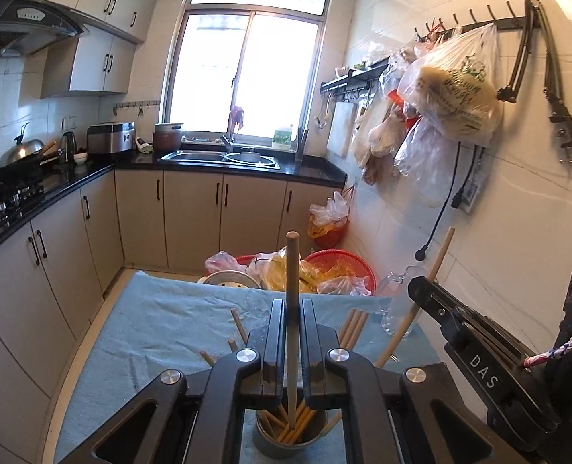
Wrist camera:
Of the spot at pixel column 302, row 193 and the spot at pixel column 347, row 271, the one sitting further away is the spot at pixel column 302, row 193.
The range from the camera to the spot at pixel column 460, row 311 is 11cm.
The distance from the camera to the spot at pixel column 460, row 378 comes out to 43cm.
